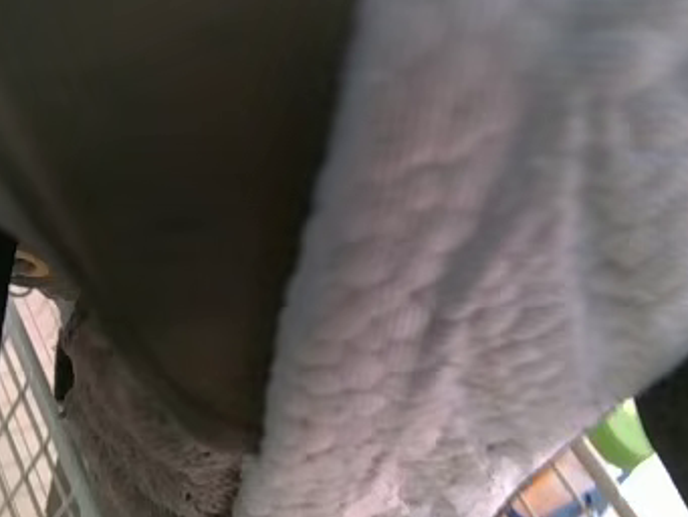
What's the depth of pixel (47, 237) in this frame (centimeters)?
Maybe 6cm.
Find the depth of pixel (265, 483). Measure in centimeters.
Looks like 8cm.
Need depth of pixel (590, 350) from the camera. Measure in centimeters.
Maybe 7cm.
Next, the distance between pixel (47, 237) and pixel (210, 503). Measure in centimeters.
~5cm
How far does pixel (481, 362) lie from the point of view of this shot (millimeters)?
Estimated at 74mm.
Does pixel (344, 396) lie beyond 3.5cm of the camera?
Yes
